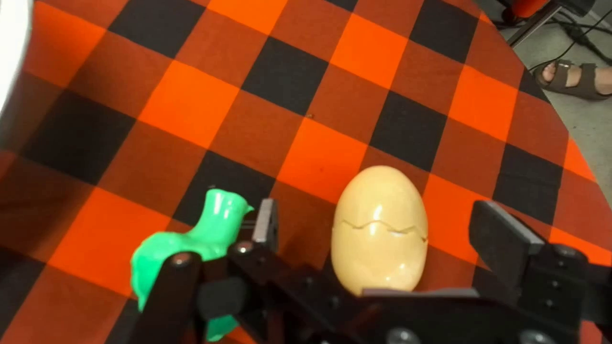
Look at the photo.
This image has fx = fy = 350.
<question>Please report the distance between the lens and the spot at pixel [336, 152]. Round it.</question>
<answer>0.21 metres</answer>
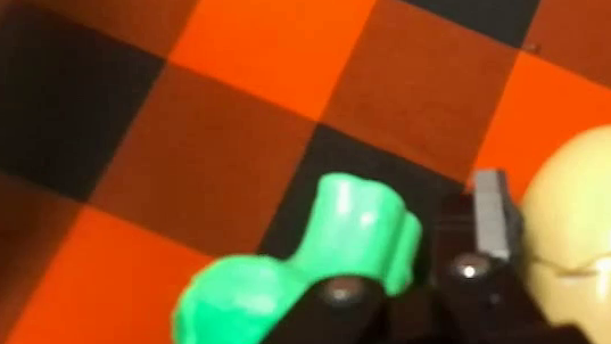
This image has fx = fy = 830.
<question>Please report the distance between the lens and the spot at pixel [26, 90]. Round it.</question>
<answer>0.22 metres</answer>
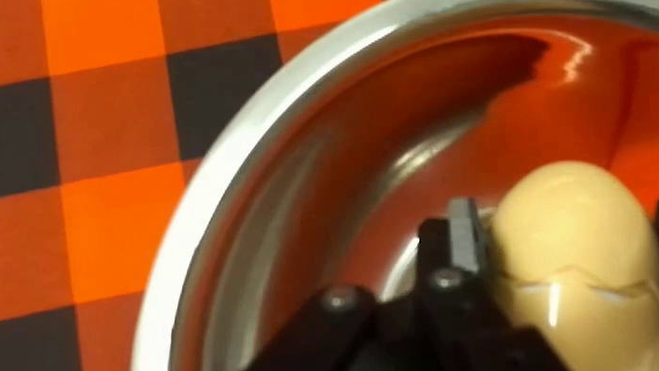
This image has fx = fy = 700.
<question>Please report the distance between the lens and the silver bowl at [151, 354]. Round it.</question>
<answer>0.17 metres</answer>
